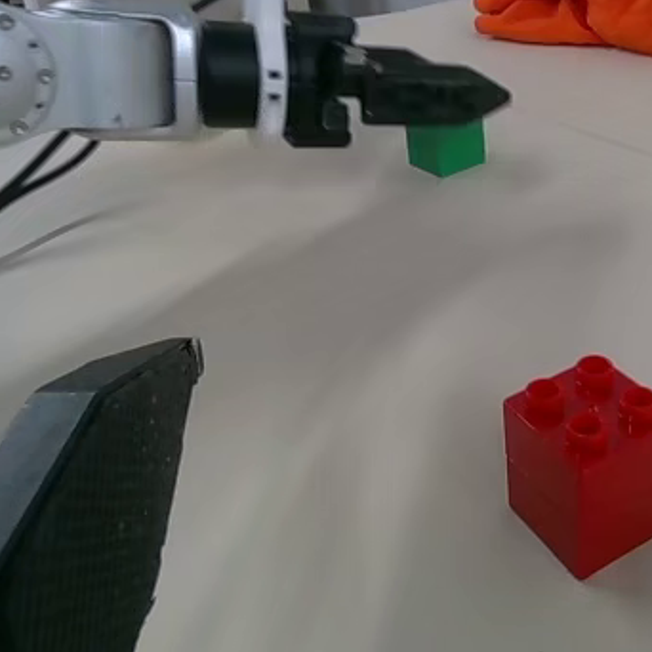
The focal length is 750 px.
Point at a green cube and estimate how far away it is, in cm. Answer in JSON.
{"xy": [439, 149], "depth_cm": 40.1}
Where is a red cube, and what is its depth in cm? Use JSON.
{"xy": [591, 435], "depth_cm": 16.9}
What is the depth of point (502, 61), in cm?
60.7
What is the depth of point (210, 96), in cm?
33.9
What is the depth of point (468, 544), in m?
0.20
